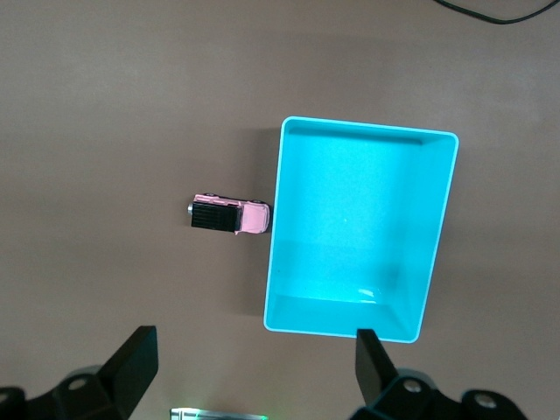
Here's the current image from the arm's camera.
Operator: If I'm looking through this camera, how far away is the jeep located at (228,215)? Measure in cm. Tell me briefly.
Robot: Around 52.1 centimetres.
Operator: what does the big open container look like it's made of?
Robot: plastic
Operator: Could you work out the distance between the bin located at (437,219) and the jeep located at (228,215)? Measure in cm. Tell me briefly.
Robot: I get 29.7 centimetres.
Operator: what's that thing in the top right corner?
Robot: a black cable
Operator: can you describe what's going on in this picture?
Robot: a bright blue, empty bin sits on a plain brownish-grey surface, with a small pink and black toy vehicle right against its left side. two black gripper fingers reach in from the bottom, with part of a shiny object at the bottom edge between them. a dark cable runs across the top right corner.
